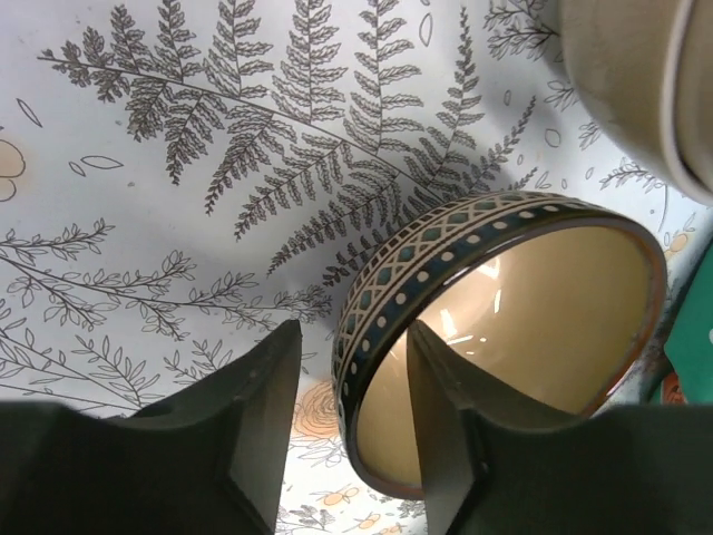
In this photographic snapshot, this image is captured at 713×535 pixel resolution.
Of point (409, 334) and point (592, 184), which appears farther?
point (592, 184)

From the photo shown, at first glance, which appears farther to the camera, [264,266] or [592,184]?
[592,184]

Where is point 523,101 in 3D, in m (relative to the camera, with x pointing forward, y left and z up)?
(0.151, -0.058, 0.059)

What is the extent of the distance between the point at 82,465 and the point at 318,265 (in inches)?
4.79

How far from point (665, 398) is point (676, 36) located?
0.921 ft

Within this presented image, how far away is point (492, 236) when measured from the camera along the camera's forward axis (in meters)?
0.10

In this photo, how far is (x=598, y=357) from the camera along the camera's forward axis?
159mm

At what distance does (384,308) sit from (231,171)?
6.1 cm

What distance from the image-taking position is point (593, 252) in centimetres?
13.8

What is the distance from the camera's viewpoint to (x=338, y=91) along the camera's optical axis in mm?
127

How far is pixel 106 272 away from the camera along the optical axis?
130 millimetres

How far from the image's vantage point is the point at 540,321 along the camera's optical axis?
0.560 feet

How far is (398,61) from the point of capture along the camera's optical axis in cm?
12.8

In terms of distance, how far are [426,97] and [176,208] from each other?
3.29 inches

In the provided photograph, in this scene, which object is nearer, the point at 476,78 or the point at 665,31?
the point at 665,31

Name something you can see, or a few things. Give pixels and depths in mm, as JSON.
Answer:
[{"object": "patterned bowl", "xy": [535, 318], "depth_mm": 172}]

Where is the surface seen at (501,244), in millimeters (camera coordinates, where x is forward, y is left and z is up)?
(99, -33, 6)

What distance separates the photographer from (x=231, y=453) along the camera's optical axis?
65 millimetres
